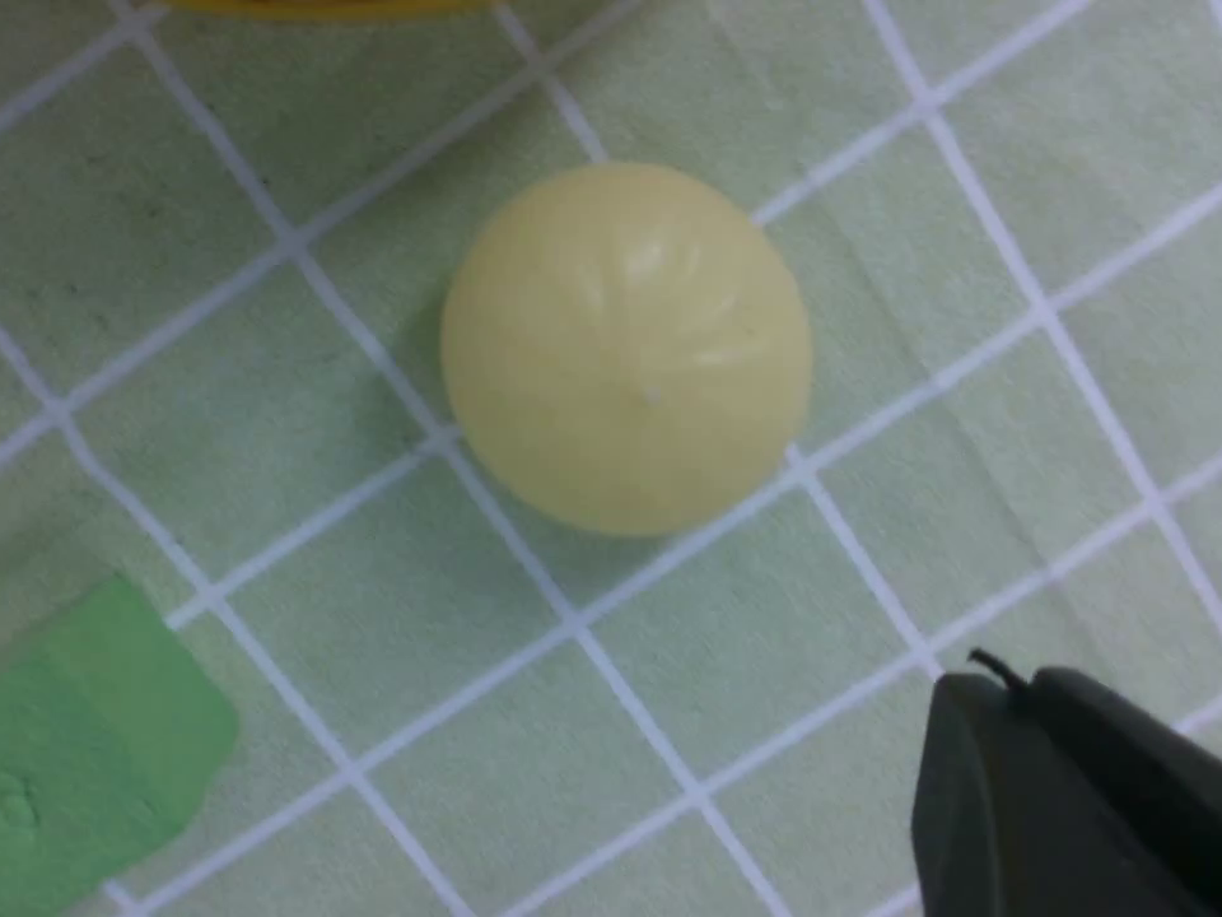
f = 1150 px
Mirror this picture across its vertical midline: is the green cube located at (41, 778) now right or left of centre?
right
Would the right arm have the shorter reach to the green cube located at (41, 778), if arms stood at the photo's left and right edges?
no
